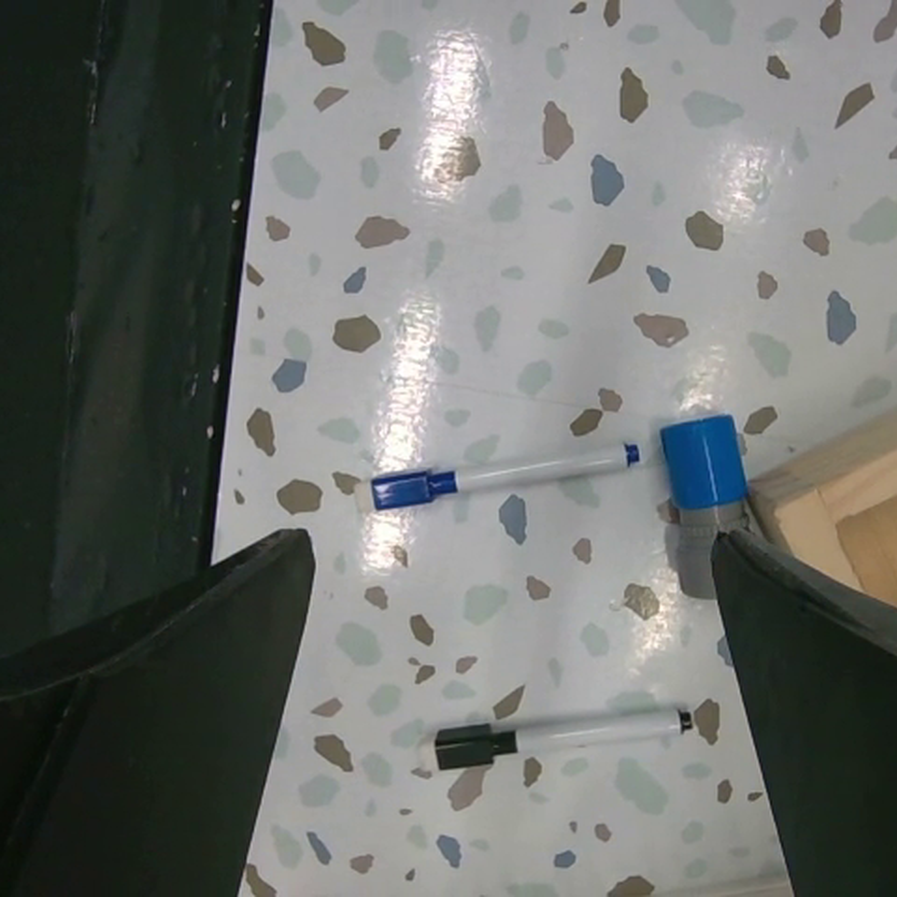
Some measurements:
**Question:** When the gripper slides sideways to push the blue-topped tube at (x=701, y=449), which side of the gripper leads, left or right, from the camera's view?
**Answer:** right

**Question:** If only the right half of the picture were kept, would the blue-topped tube be cropped out?
**Answer:** no

